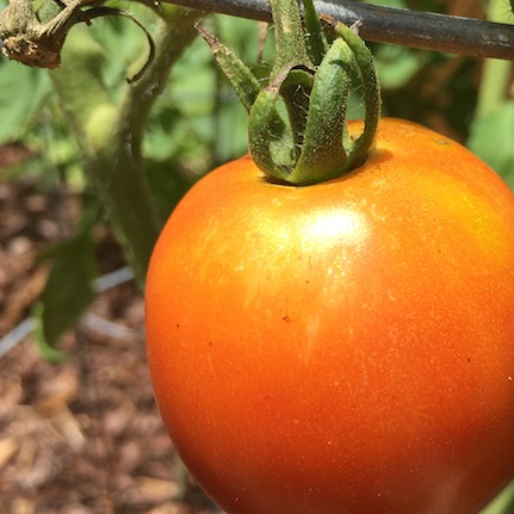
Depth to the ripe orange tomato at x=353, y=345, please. about 0.200 metres
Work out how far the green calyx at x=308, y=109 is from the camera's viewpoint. about 0.210 metres
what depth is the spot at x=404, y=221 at about 0.204 metres
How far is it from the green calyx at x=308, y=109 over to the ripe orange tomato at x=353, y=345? about 0.039 metres
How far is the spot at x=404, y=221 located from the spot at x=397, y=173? about 0.010 metres
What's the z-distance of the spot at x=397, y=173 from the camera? about 0.210 metres
